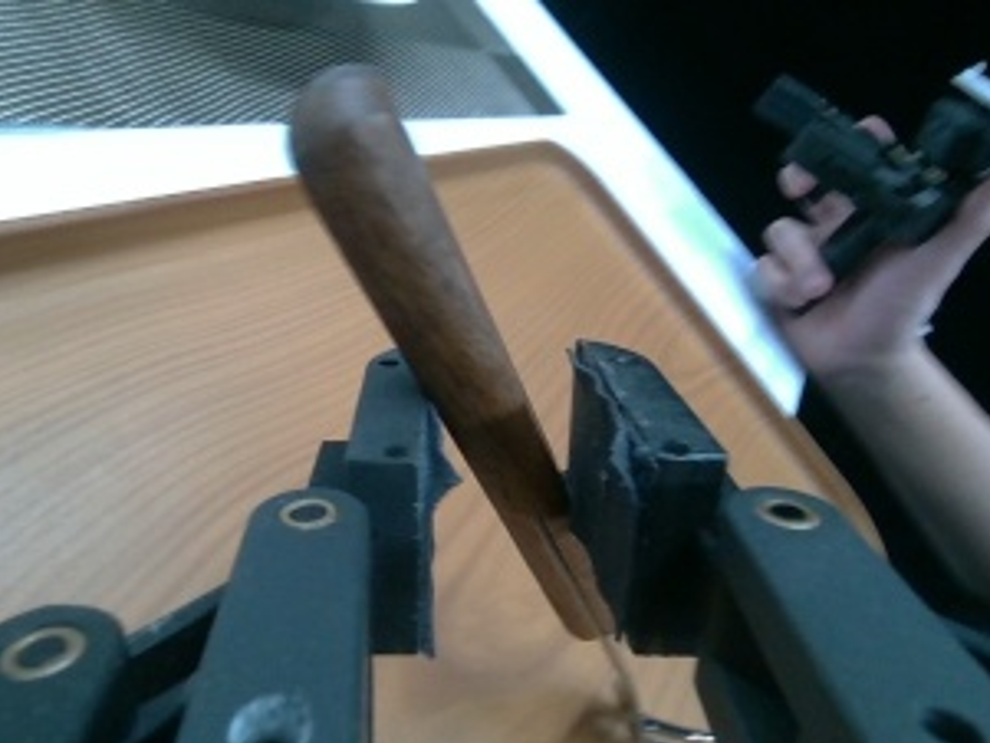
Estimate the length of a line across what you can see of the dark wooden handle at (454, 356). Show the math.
Physical size ≈ 1.2 cm
Opposite edges: (416, 375), (499, 336)
Apparent size = √((499 − 416)² + (375 − 336)²) = 92 px
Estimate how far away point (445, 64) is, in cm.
36.4
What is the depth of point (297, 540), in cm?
6.8
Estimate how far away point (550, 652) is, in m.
0.181
